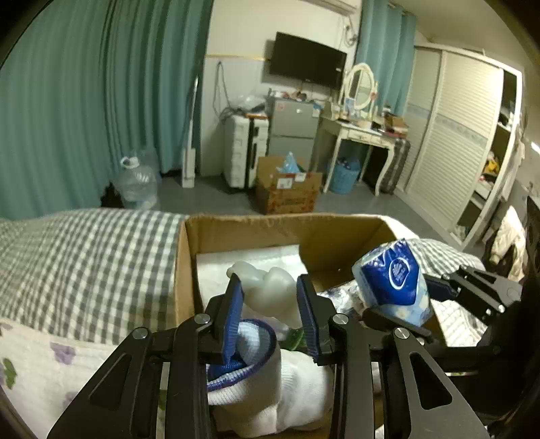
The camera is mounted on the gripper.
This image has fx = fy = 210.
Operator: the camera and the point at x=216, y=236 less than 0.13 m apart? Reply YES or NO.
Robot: NO.
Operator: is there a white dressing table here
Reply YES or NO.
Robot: YES.
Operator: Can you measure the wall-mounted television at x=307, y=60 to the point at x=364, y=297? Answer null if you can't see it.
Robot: ~2.0 m.
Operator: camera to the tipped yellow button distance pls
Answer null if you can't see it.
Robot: null
